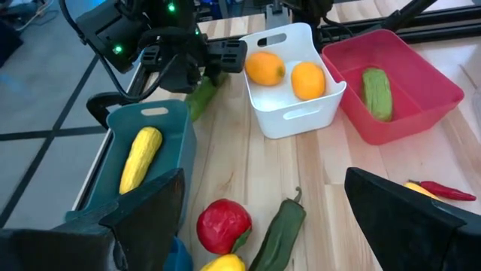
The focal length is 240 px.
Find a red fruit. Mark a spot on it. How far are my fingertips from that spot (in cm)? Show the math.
Where the fingertips would meet: at (265, 180), depth ≈ 11.0 cm
Red fruit: at (224, 222), depth ≈ 28.3 cm
Forward = object depth - fingertip depth = 28.3 - 11.0 = 17.3 cm
Right of the fingertips ≈ -3.2 cm
Down from the fingertips ≈ 7.9 cm
Straight-line distance = √(forward² + right² + down²) = √(17.3² + (-3.2)² + 7.9²) = 19.3 cm
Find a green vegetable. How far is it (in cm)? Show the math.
Position in the image: (271, 260)
Edge pixels: (269, 226), (294, 239)
Size in pixels = √((294 - 269)² + (239 - 226)²) = 28 px
Real size ≈ 3.4 cm
Distance from the camera = focal length · real size / size in pixels = 240 · 3.4 / 28 = 29.1 cm
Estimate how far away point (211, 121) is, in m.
0.456
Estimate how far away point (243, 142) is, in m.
0.416
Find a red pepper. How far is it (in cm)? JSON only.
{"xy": [443, 191], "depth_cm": 30.7}
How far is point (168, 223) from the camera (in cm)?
8.9
